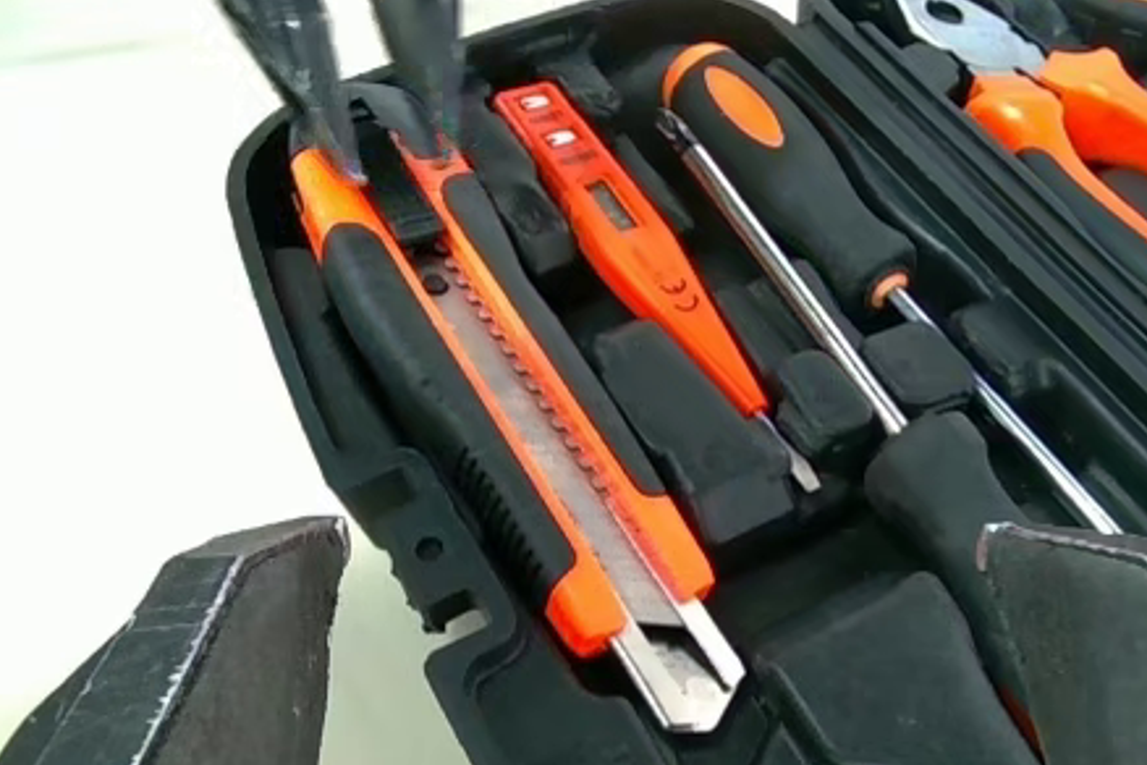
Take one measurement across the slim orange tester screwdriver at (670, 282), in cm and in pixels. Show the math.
Real size ≈ 1.6 cm
Opposite edges: (632, 307), (693, 267)
Apparent size = √((693 − 632)² + (307 − 267)²) = 73 px
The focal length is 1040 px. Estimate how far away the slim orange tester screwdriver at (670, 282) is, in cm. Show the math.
Distance from the camera = focal length × real size ÷ apparent size = 1040 × 1.6 ÷ 73 = 22.8 cm
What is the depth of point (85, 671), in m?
0.067
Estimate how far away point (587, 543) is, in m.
0.176
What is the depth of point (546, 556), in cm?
17.1
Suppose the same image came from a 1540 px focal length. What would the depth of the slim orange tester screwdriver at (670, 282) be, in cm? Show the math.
Distance from the camera = focal length × real size ÷ apparent size = 1540 × 1.6 ÷ 73 = 33.8 cm
